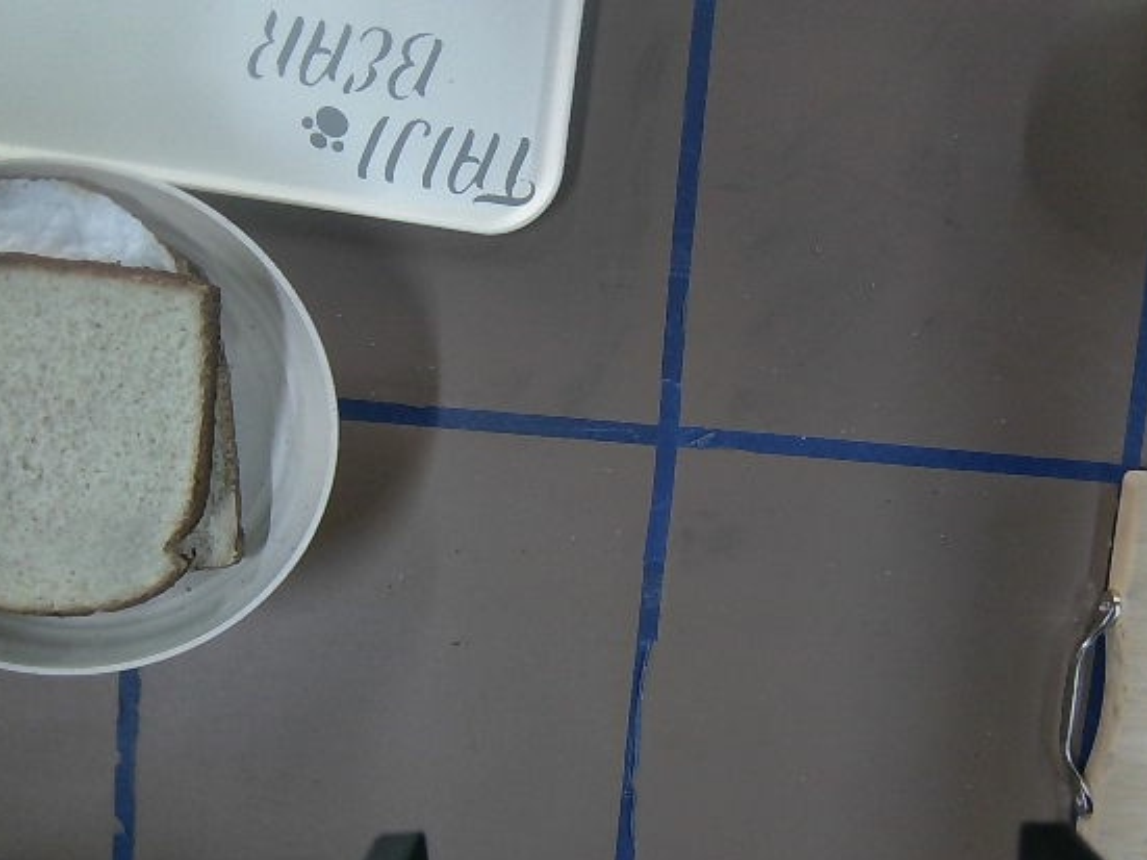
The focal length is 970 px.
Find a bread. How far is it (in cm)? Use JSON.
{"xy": [92, 352], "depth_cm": 38.9}
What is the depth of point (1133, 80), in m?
0.467
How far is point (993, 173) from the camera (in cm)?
46.7
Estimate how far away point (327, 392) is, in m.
0.406
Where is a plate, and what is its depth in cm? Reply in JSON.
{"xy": [288, 425], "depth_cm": 43.4}
